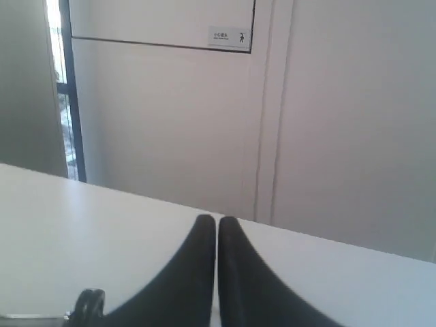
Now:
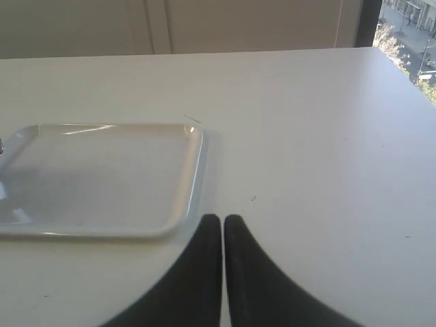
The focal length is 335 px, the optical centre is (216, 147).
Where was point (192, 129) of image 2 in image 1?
out of view
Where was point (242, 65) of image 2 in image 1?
[351, 263]
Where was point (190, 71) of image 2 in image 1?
[301, 261]
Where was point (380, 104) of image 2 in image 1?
out of view
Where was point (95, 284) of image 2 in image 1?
out of view
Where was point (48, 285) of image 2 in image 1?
out of view
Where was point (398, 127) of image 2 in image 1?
out of view
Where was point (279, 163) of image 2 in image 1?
out of view
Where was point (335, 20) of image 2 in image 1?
out of view
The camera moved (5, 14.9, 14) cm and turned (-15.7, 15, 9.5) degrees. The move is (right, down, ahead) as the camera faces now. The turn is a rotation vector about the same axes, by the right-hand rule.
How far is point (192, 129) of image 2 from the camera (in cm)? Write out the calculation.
In image 1: out of view, so can't triangulate
Depth by eye: about 43.3 cm
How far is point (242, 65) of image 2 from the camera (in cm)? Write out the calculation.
In image 1: (351, 263)
Lens distortion: small
Corrected for the turn = (351, 263) rotated by (15.7, -15, -9.5) degrees = (261, 148)
Parallax in y = 148 - 65 = 83 px
Pixels from centre = 148 - 147 = 1 px
Depth = (focal length * move down - pixels from centre * move ahead) / parallax = (335 * 14.9 - 1 * 14) / 83 = (4991.5 - 14) / 83 = 4977.5 / 83 = 60.0 cm
